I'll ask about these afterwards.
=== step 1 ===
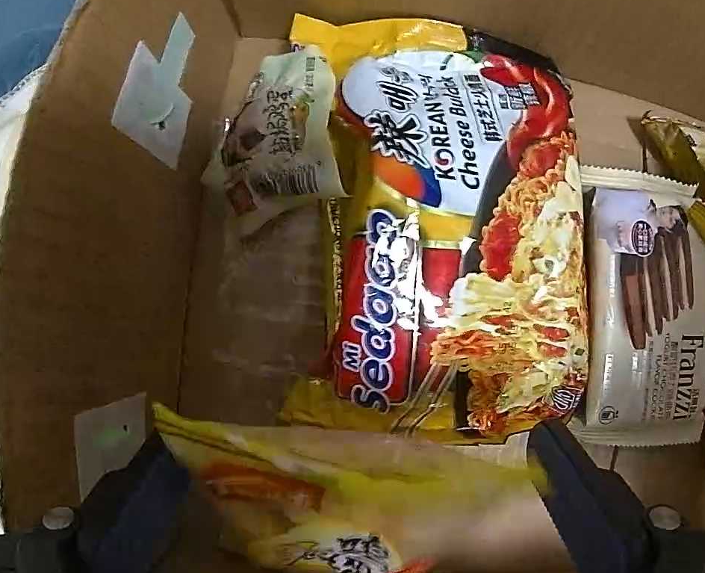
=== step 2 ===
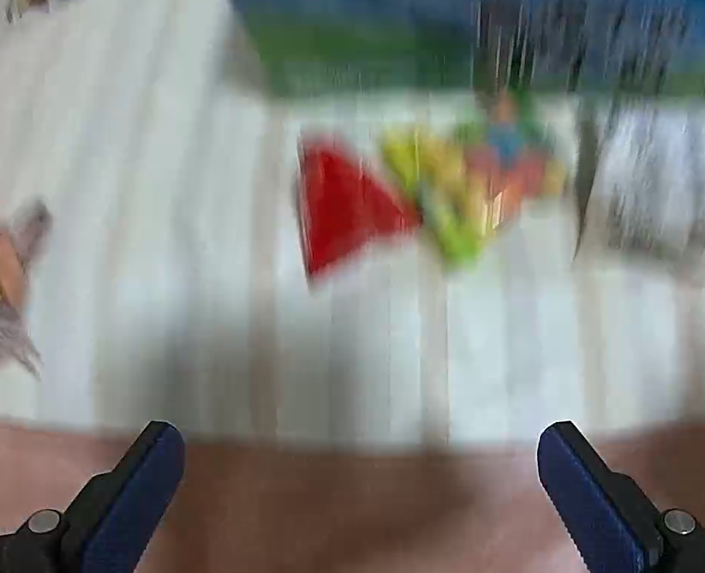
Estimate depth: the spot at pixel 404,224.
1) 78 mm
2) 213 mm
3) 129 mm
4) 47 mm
2
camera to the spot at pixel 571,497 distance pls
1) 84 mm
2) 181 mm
1
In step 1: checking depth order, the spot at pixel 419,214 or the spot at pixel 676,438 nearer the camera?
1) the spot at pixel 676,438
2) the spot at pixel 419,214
2
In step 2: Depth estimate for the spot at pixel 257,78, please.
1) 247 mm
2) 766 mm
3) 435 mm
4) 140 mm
1
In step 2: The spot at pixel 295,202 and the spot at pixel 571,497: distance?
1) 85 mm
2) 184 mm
2
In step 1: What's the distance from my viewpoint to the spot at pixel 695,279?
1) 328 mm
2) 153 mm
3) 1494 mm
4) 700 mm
2
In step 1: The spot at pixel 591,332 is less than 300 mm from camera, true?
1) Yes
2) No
1
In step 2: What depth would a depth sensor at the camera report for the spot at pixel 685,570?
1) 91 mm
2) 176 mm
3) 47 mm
3
